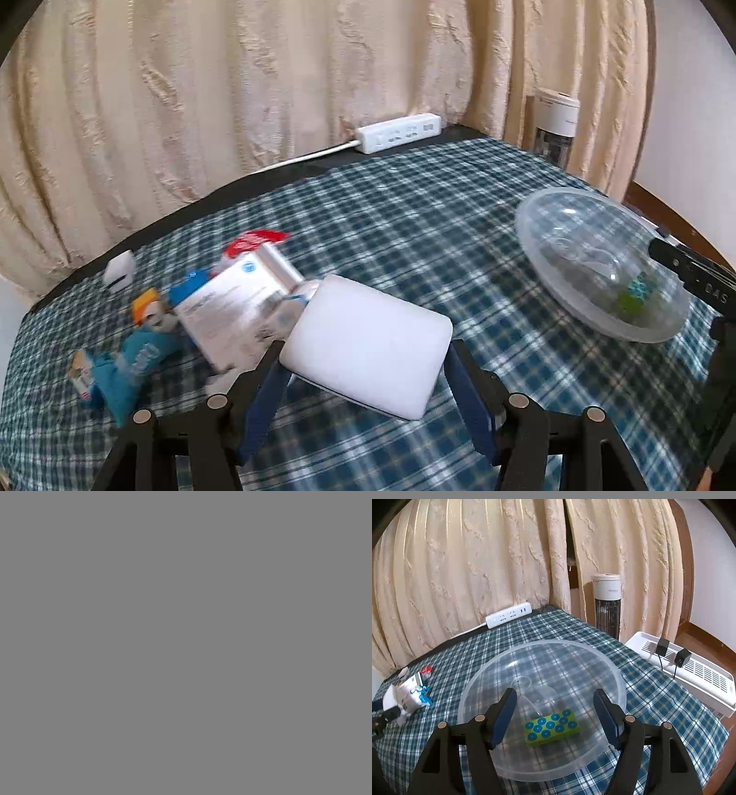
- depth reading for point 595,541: 454 millimetres.
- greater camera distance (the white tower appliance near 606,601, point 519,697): The white tower appliance near 606,601.
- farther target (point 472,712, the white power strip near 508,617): The white power strip near 508,617.
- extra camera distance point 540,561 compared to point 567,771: 376 millimetres.
